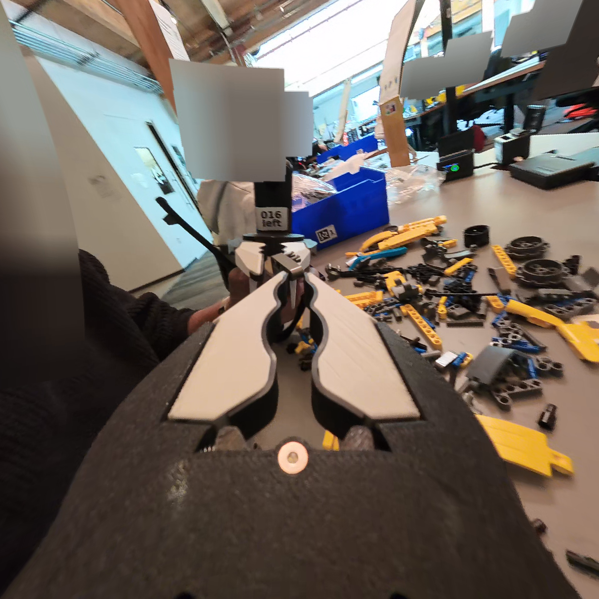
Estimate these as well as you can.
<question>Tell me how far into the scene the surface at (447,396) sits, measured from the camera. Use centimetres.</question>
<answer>6.9 cm</answer>
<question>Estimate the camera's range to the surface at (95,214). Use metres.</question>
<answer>3.508 m</answer>
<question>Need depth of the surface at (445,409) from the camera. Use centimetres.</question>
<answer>6.6 cm</answer>
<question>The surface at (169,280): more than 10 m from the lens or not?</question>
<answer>no</answer>
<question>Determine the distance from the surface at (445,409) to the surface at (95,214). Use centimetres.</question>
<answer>465.3 cm</answer>
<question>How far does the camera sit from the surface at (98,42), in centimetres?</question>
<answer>366.9 cm</answer>
